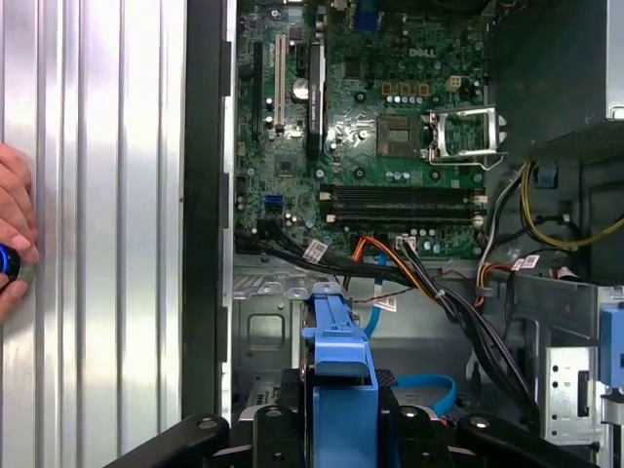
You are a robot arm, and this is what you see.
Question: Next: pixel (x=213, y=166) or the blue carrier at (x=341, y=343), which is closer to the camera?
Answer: the blue carrier at (x=341, y=343)

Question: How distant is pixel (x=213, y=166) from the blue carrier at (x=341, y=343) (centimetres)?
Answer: 13.1 cm

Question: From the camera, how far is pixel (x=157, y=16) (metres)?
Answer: 0.389 m

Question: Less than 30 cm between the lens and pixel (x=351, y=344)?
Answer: yes

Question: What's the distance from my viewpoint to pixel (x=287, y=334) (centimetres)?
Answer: 38.7 cm

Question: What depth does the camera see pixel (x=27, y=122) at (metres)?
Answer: 0.384 m

